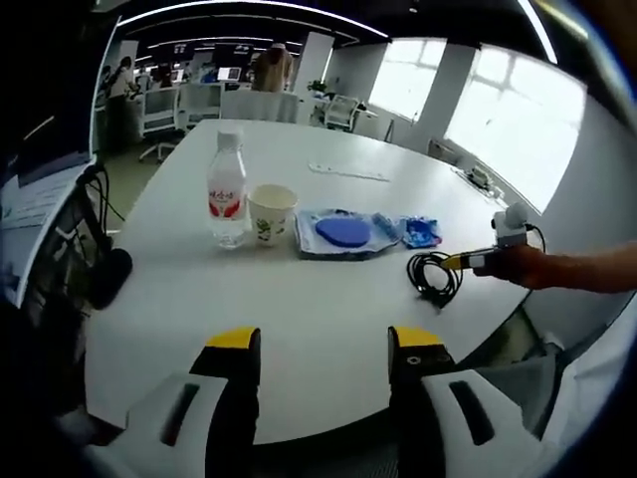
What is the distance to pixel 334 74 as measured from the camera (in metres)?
4.95

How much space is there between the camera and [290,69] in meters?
2.10

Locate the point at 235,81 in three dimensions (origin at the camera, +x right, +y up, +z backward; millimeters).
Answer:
(-1393, 2427, -2383)

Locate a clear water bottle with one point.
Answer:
(227, 199)

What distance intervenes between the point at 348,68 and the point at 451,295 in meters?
6.34

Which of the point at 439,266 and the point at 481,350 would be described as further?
the point at 439,266

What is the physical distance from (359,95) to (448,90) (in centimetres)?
261.9

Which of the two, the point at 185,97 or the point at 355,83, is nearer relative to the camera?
the point at 185,97

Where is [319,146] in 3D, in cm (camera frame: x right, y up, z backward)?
(-2.0, 35.7, -77.7)

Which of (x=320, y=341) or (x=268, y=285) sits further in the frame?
(x=268, y=285)

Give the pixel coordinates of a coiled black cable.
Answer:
(430,276)

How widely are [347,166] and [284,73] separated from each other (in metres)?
2.38

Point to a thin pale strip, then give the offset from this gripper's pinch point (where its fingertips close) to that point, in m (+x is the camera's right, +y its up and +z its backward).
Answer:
[345,171], offset (0.068, 0.257, -0.515)

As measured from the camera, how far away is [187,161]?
0.47 meters

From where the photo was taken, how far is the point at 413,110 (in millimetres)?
3033

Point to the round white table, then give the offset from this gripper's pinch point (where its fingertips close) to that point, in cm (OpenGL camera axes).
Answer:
[299, 309], offset (-3.1, -4.3, -13.8)

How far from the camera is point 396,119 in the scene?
10.881 ft

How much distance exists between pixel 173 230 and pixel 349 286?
1.016ft

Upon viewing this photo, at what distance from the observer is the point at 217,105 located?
1883 millimetres

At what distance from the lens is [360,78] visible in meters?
4.12

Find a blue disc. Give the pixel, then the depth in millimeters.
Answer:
(344,232), 386 millimeters

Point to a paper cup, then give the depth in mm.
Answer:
(273, 212), 279 mm

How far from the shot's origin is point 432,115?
8.510ft
